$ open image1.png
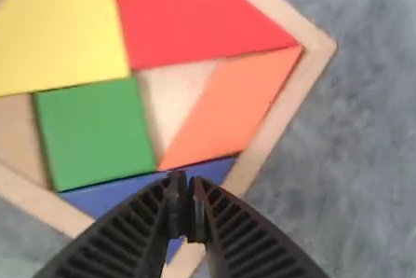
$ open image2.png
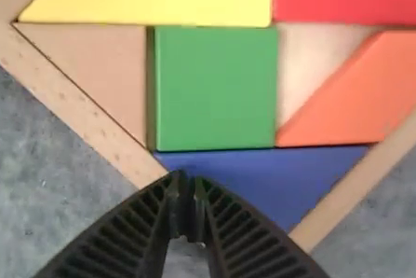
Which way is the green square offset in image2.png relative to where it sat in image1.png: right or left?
right

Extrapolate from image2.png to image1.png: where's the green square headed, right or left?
left

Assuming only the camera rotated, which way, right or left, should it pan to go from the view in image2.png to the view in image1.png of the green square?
right

